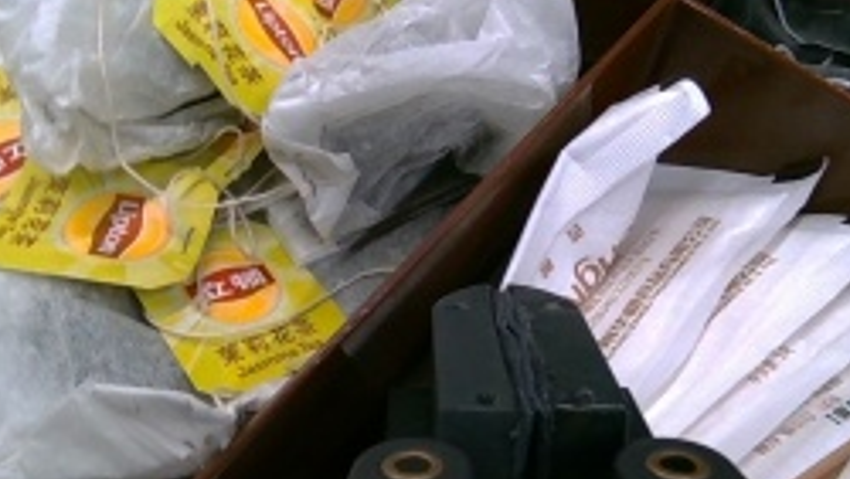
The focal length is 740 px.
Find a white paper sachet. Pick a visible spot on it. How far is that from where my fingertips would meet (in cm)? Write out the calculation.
Where the fingertips would meet: pixel (498, 358), depth ≈ 11.4 cm
White paper sachet: pixel (797, 273), depth ≈ 11.5 cm
Forward = object depth − fingertip depth = 11.5 − 11.4 = 0.1 cm
Right of the fingertips ≈ 4.7 cm
Down from the fingertips ≈ -1.3 cm
Straight-line distance = √(forward² + right² + down²) = √(0.1² + 4.7² + (-1.3)²) = 4.9 cm
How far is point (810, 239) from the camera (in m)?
0.119
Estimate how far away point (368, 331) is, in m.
0.089
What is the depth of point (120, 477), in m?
0.089
